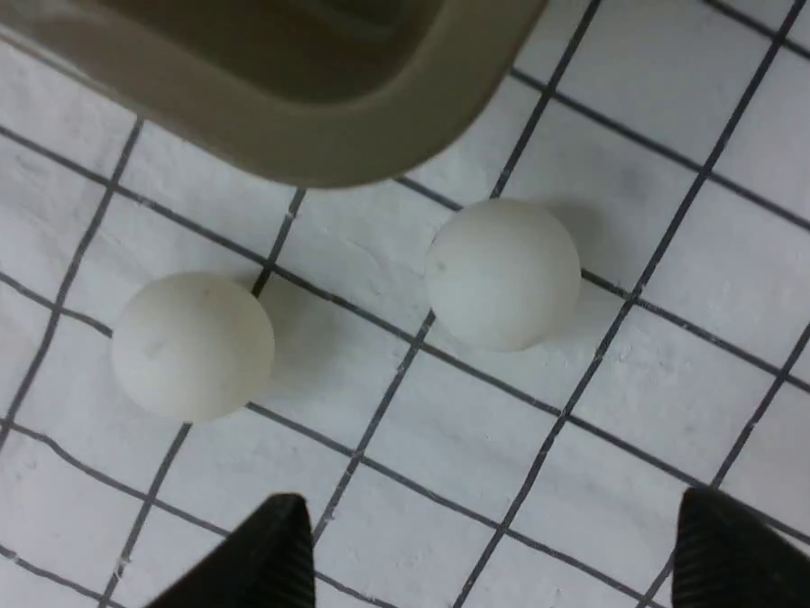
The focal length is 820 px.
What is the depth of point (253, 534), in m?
0.101
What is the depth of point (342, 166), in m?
0.142
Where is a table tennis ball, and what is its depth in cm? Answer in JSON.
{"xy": [192, 341], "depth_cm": 20.4}
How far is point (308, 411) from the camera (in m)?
0.240
